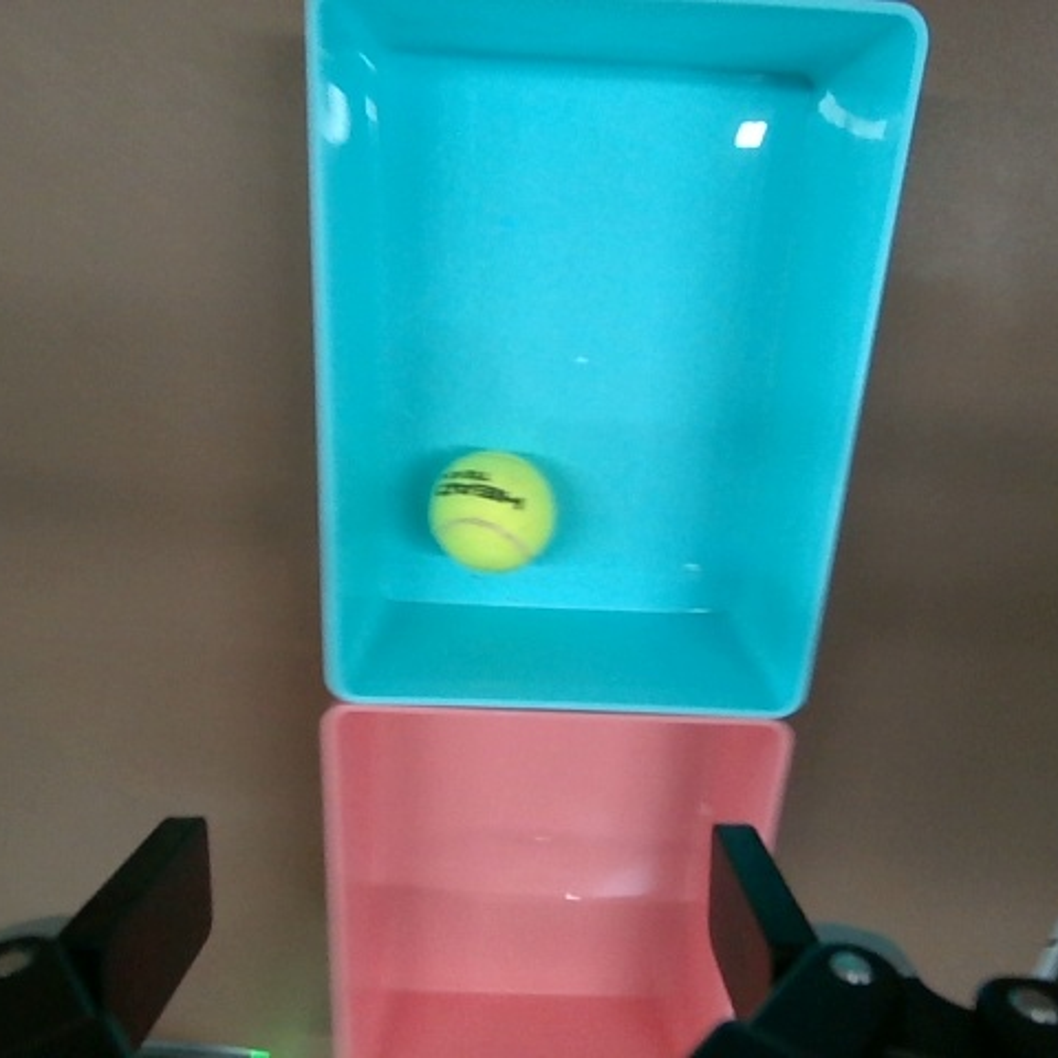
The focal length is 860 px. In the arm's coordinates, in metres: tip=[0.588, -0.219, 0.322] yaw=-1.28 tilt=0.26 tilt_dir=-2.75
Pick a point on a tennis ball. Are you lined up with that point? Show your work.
Tennis ball: at (490, 510)
Going straight down, the gripper lands at: (479, 426)
Gap right in the picture ≈ 0.005 m
Gap up in the picture ≈ -0.029 m
Picture right, in the arm's axes = (cos(yaw), sin(yaw)) = (cos(-1.28), sin(-1.28)) = (0.287, -0.958)
Picture up, in the arm's axes = (-sin(yaw), cos(yaw)) = (0.958, 0.287)
Move = gap right × picture right + gap up × picture up = 0.005 × (0.287, -0.958) + (-0.029) × (0.958, 0.287) = (-0.026, -0.013) m
New position = tip + move = (0.588, -0.219) + (-0.026, -0.013) = (0.562, -0.232) m
Length of the move = √((-0.026)² + (-0.013)²) = 0.029 m
Lined up (within 0.02 m)? 0.029 ≥ 0.02, so no
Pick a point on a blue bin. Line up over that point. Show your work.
Blue bin: at (340, 439)
Going straight down, the gripper lands at: (479, 426)
Gap right in the picture ≈ -0.060 m
Gap up in the picture ≈ 0.018 m
Picture right, in the arm's axes = (cos(yaw), sin(yaw)) = (cos(-1.28), sin(-1.28)) = (0.287, -0.958)
Picture up, in the arm's axes = (-sin(yaw), cos(yaw)) = (0.958, 0.287)
Move = gap right × picture right + gap up × picture up = -0.060 × (0.287, -0.958) + 0.018 × (0.958, 0.287) = (0.000, 0.063) m
New position = tip + move = (0.588, -0.219) + (0.000, 0.063) = (0.588, -0.156) m
Length of the move = √(0.000² + 0.063²) = 0.063 m
Lined up to begin with (within 0.02 m)? 0.063 ≥ 0.02, so no
